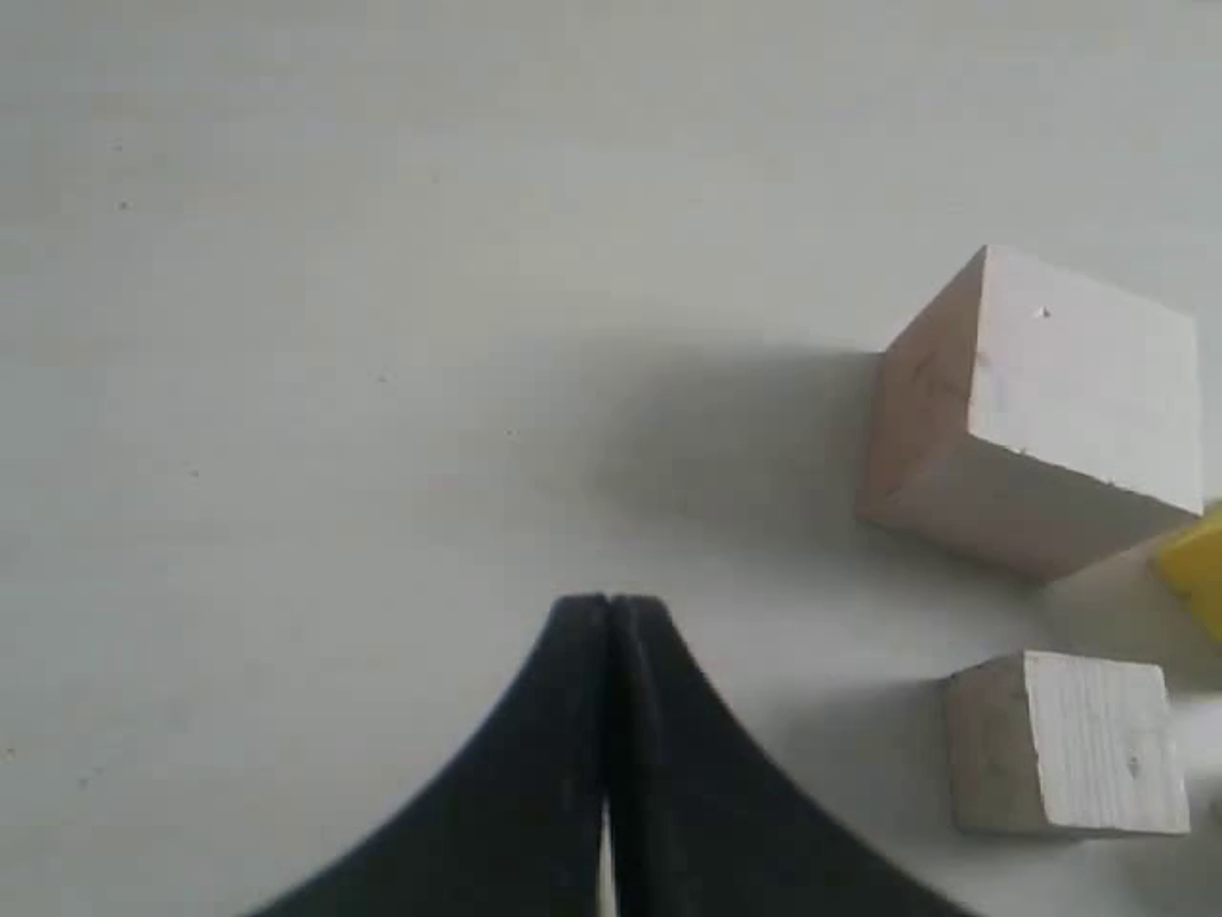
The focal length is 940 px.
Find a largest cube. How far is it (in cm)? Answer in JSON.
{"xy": [1037, 434], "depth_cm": 29.8}
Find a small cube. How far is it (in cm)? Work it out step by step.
Pixel: (1062, 749)
Opposite edges: (1067, 656), (1067, 835)
Apparent size = 835 − 656 = 179 px
Physical size ≈ 5.2 cm
Depth = focal length × physical size / apparent size = 940 × 5.2 / 179 = 27.3 cm
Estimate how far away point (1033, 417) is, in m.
0.301
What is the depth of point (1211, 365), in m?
0.433
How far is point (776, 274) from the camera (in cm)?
40.8
